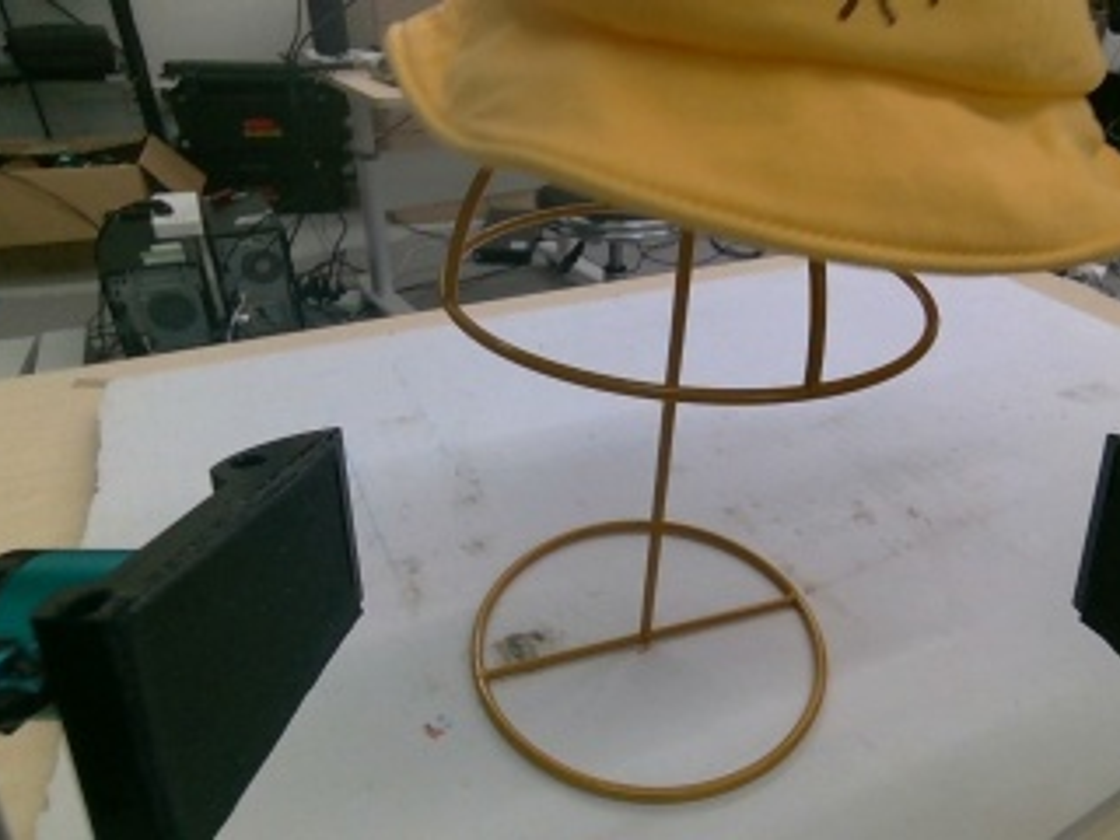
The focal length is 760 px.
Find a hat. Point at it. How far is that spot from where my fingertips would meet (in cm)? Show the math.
Where the fingertips would meet: at (705, 470), depth ≈ 11.4 cm
Hat: at (869, 131), depth ≈ 15.3 cm
Ahead = object depth - fingertip depth = 15.3 - 11.4 = 3.9 cm
Right of the fingertips ≈ 3.7 cm
Down from the fingertips ≈ -6.6 cm
Straight-line distance = √(ahead² + right² + down²) = √(3.9² + 3.7² + (-6.6)²) = 8.5 cm
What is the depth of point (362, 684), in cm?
32.5
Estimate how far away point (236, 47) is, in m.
2.773
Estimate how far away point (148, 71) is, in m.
2.594
